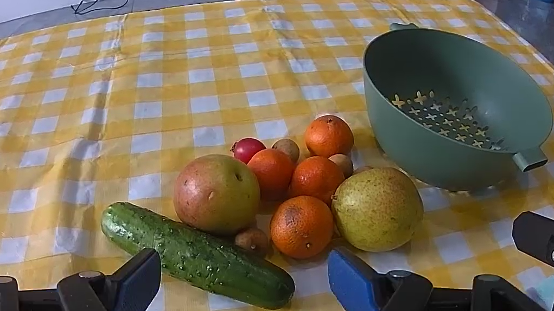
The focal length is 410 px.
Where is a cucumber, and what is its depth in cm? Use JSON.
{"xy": [194, 256], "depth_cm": 26.7}
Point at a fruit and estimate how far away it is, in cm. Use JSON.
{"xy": [378, 205], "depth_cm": 26.6}
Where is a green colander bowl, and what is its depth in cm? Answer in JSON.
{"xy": [457, 114], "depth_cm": 41.9}
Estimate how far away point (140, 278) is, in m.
0.117
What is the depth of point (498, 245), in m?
0.298
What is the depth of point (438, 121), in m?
0.413
